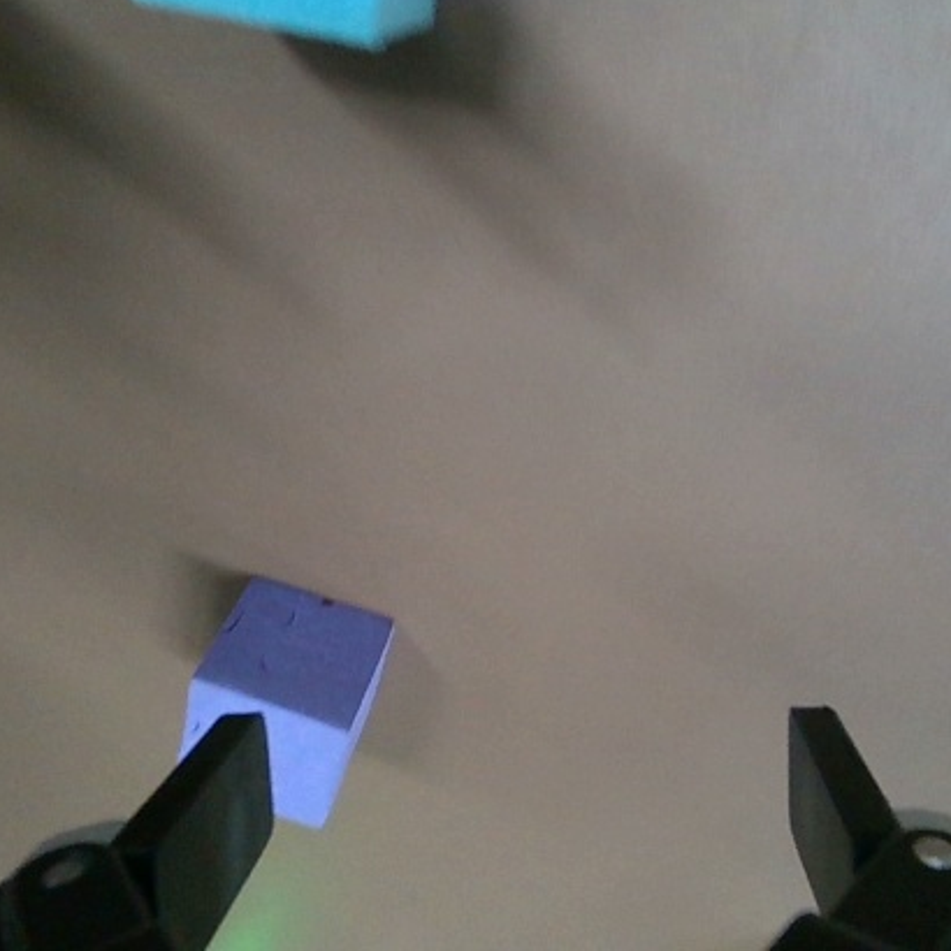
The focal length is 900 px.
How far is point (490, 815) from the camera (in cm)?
42.0
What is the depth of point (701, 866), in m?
0.426
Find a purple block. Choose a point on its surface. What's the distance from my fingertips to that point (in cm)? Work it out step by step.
Where the fingertips would meet: at (531, 724), depth: about 16.4 cm
Purple block: at (295, 699), depth: about 32.0 cm
Ahead = object depth - fingertip depth = 32.0 - 16.4 = 15.6 cm
Right of the fingertips: about -9.5 cm
Down from the fingertips: about 4.8 cm
Distance = sqrt(ahead^2 + right^2 + down^2) = sqrt(15.6^2 + (-9.5)^2 + 4.8^2) = 18.9 cm
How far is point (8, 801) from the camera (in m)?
0.443
